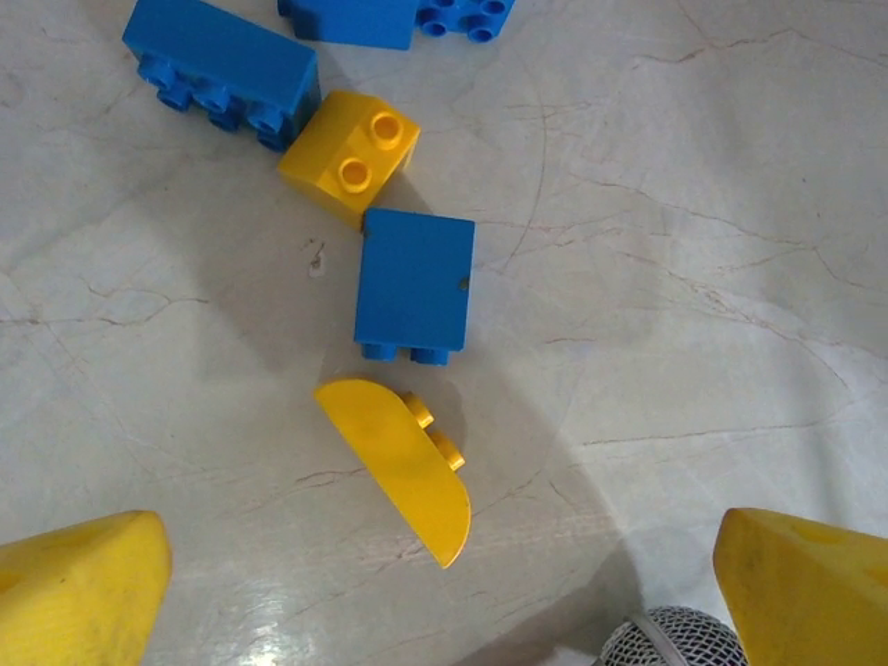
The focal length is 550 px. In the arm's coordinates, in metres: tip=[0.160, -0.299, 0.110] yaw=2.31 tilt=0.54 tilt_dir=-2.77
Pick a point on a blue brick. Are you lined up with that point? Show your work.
Blue brick: at (201, 54)
Going straight down, the gripper lands at: (393, 469)
Offset right in the picture ≈ -0.053 m
Offset up in the picture ≈ 0.114 m
Picture right, in the arm's axes = (cos(yaw), sin(yaw)) = (cos(2.31), sin(2.31)) = (-0.674, 0.739)
Picture up, in the arm's axes = (-sin(yaw), cos(yaw)) = (-0.739, -0.674)
Move = offset right · picture right + offset up · picture up = -0.053 · (-0.674, 0.739) + 0.114 · (-0.739, -0.674) = (-0.049, -0.116) m
Target = tip + move = (0.160, -0.299) + (-0.049, -0.116) = (0.111, -0.415) m
Distance to move = √((-0.049)² + (-0.116)²) = 0.126 m
Lined up (within 0.02 m)? 0.126 ≥ 0.02, so no
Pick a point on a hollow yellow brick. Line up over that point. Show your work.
Hollow yellow brick: at (355, 142)
Going straight down, the gripper lands at: (393, 469)
Offset right in the picture ≈ -0.011 m
Offset up in the picture ≈ 0.093 m
Picture right, in the arm's axes = (cos(yaw), sin(yaw)) = (cos(2.31), sin(2.31)) = (-0.674, 0.739)
Picture up, in the arm's axes = (-sin(yaw), cos(yaw)) = (-0.739, -0.674)
Move = offset right · picture right + offset up · picture up = -0.011 · (-0.674, 0.739) + 0.093 · (-0.739, -0.674) = (-0.061, -0.071) m
Target = tip + move = (0.160, -0.299) + (-0.061, -0.071) = (0.099, -0.370) m
Distance to move = √((-0.061)² + (-0.071)²) = 0.094 m
Lined up before moving (within 0.02 m)? 0.094 ≥ 0.02, so no
